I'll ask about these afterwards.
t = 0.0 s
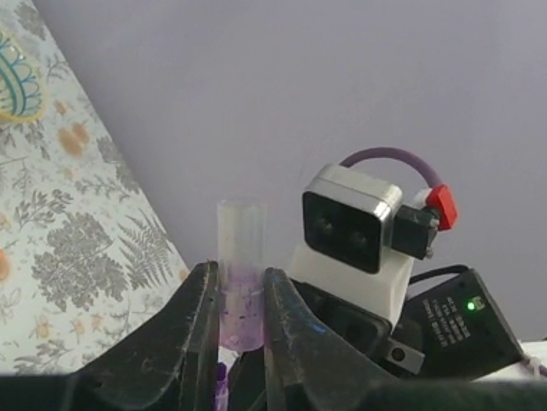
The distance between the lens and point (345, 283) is 27 cm.
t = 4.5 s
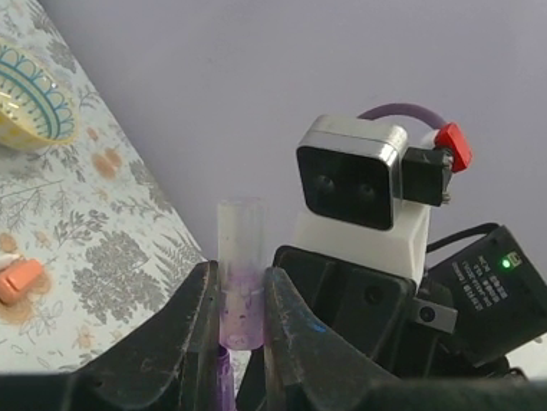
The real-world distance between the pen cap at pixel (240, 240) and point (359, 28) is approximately 67 cm.
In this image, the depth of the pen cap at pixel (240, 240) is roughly 14 cm.
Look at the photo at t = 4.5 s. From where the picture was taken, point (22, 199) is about 52 cm away.
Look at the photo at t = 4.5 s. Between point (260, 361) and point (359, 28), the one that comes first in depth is point (260, 361).
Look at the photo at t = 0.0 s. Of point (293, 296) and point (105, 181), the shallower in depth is point (293, 296).
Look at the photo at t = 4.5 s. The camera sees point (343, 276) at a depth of 23 cm.
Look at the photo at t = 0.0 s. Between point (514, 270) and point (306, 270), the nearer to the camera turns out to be point (306, 270).
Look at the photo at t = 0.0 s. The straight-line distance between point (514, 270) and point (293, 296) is 70 cm.
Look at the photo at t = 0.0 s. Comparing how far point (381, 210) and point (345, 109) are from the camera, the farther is point (345, 109).
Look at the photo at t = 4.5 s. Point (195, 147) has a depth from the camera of 82 cm.
